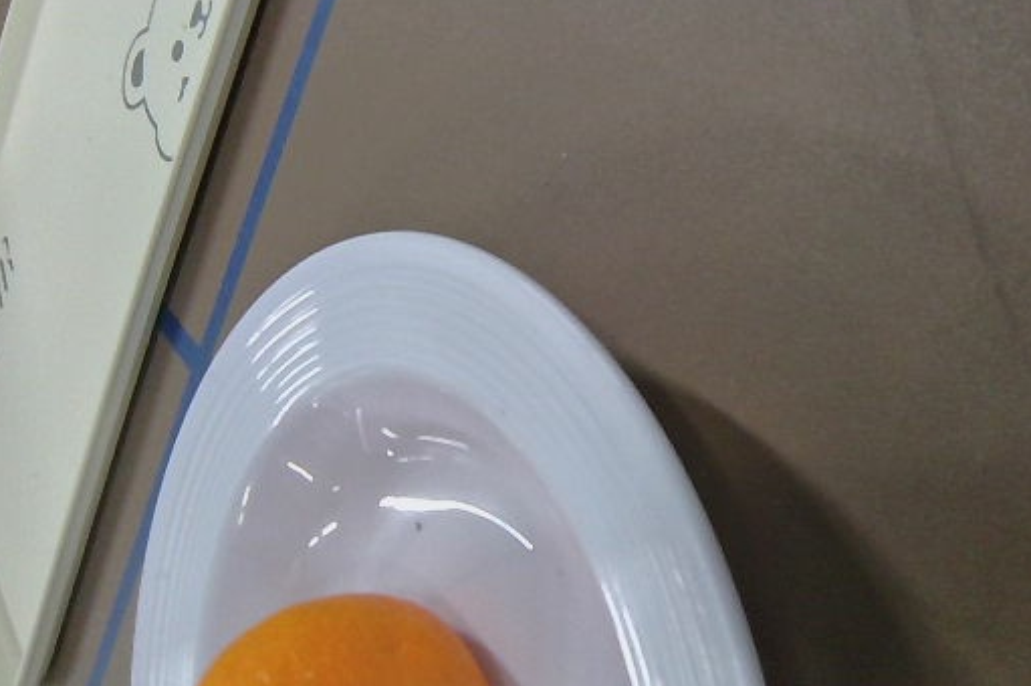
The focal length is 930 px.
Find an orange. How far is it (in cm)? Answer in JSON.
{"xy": [344, 670], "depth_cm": 18.5}
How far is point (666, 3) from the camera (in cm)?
20.8
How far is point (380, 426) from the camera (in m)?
0.21
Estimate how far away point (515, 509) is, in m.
0.20
